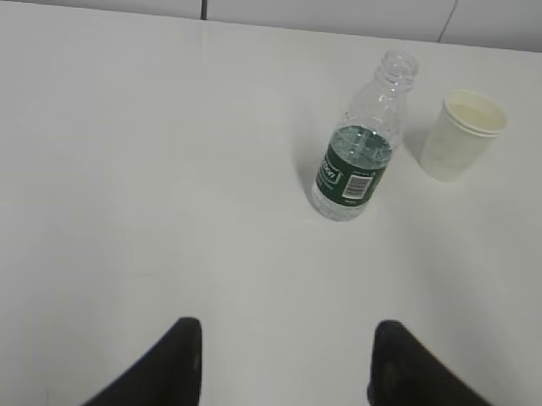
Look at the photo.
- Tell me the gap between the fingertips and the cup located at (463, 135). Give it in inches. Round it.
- around 17 inches
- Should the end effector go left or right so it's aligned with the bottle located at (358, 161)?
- right
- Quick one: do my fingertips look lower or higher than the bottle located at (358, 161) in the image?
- lower
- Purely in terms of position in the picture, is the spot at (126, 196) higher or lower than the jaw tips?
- higher
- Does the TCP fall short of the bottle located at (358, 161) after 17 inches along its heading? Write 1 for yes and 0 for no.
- 0
